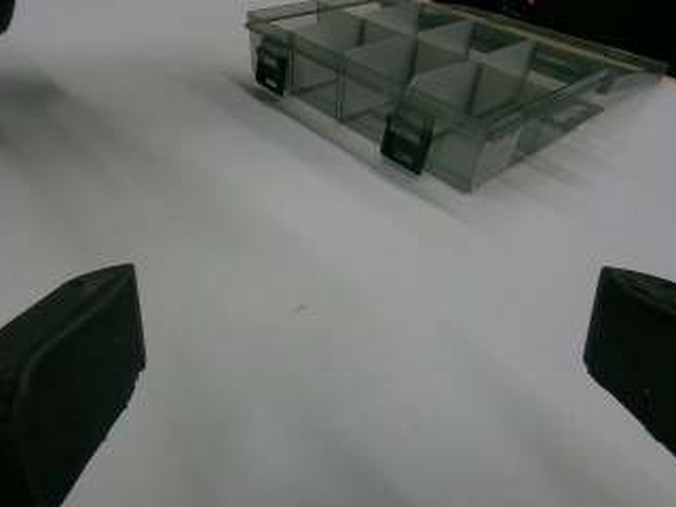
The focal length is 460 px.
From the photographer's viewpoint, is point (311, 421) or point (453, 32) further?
point (453, 32)

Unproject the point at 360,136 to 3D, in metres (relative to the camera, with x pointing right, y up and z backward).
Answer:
(0.013, 0.070, -0.275)

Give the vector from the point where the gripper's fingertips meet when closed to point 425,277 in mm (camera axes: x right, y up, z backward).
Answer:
(31, -4, -78)

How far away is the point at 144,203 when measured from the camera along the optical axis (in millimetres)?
212

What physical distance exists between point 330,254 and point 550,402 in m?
0.098

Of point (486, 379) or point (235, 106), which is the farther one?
point (235, 106)

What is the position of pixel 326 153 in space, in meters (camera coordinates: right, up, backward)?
(-0.007, 0.056, -0.257)

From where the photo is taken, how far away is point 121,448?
130 mm

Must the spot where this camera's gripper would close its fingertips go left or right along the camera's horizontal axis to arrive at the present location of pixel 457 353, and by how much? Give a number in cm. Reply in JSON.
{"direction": "right", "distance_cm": 3.7}

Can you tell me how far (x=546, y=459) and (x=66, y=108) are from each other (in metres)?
0.305

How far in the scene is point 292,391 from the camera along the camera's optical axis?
0.148 metres

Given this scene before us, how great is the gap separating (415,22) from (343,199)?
0.665 ft

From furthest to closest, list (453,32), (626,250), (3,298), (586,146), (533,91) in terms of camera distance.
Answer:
(453,32) > (586,146) > (533,91) > (626,250) > (3,298)

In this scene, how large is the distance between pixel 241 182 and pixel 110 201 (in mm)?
62

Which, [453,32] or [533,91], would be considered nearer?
[533,91]

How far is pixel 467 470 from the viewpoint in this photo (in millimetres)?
134

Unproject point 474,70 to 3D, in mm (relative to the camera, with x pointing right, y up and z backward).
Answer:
(78, 104, -264)

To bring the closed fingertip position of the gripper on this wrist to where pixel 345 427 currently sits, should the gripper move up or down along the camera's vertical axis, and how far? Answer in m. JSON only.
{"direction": "down", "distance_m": 0.047}

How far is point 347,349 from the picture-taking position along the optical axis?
161mm

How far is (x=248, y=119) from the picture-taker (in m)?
0.281

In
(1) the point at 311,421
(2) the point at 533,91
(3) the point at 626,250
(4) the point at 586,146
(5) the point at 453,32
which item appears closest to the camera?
(1) the point at 311,421

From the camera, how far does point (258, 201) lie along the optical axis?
0.722ft

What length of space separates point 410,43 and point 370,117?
0.222 ft

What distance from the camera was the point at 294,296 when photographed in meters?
0.178

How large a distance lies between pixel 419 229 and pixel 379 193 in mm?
31

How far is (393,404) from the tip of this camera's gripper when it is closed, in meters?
0.056

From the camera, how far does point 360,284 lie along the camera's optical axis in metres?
0.185
